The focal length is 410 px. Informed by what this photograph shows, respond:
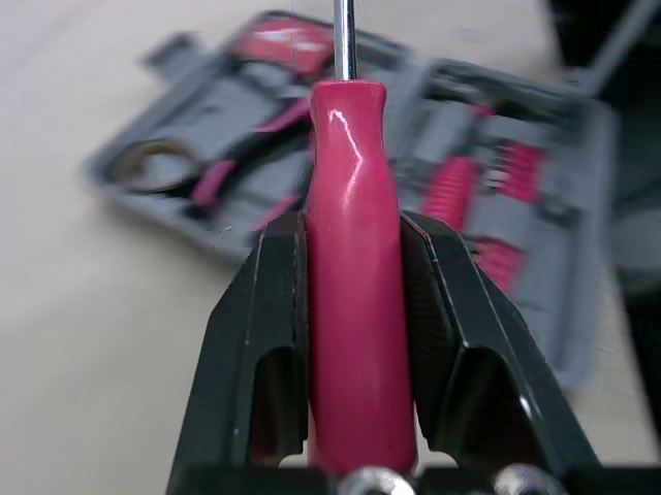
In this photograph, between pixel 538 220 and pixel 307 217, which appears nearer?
pixel 307 217

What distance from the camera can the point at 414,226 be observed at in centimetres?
8.0

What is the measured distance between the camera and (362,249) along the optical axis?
77 mm

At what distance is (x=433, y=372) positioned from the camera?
0.064m

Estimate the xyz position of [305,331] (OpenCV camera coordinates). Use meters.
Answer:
(-0.004, 0.013, 0.065)

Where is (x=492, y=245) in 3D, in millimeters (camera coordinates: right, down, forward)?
(86, -1, 219)

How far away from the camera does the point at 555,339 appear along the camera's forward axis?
182 mm

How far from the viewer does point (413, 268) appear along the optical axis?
0.075 meters

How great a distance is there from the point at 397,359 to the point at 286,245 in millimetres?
28

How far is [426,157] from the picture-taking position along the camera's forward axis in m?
0.254

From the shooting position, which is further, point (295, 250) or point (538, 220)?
point (538, 220)

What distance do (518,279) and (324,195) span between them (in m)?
0.154

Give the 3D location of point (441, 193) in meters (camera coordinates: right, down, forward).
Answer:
(0.063, -0.031, 0.235)

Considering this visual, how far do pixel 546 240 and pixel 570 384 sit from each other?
82 millimetres

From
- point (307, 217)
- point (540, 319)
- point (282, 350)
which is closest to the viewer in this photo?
point (282, 350)

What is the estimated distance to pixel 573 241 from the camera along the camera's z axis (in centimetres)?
21.9

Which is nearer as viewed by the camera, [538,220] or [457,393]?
[457,393]

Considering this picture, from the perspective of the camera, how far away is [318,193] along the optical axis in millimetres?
86

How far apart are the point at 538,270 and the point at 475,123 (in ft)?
0.381

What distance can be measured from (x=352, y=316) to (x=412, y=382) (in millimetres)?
16

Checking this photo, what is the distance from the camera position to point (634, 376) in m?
0.176

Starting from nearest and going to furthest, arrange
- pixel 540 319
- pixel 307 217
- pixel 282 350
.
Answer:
pixel 282 350
pixel 307 217
pixel 540 319

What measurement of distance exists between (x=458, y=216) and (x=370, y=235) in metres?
0.162
